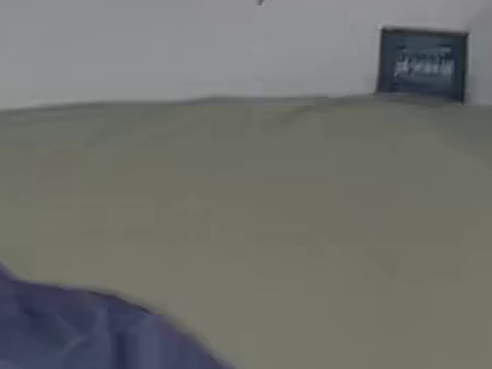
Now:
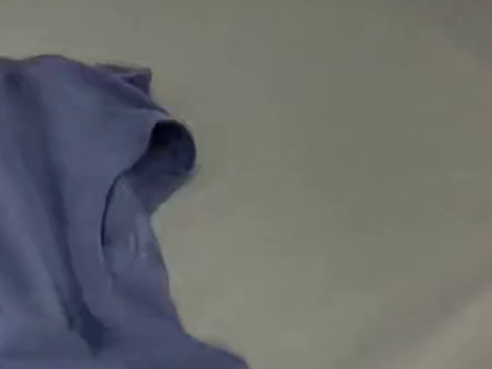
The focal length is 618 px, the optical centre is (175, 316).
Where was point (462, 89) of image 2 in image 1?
out of view
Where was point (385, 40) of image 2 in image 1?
[480, 211]
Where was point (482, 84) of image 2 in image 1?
out of view
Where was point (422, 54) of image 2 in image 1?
out of view
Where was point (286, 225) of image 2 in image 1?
out of view
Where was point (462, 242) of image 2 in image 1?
out of view
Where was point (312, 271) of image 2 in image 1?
out of view
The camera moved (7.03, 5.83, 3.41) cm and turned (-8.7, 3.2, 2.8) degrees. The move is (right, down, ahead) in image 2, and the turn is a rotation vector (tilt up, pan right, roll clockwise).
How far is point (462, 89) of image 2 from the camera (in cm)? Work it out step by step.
Same point in image 1: out of view, so can't triangulate
Depth ≈ 46.0 cm
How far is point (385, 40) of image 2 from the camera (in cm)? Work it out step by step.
Same point in image 1: (480, 211)
Lens distortion: too large to triangulate
Depth ≈ 55.2 cm
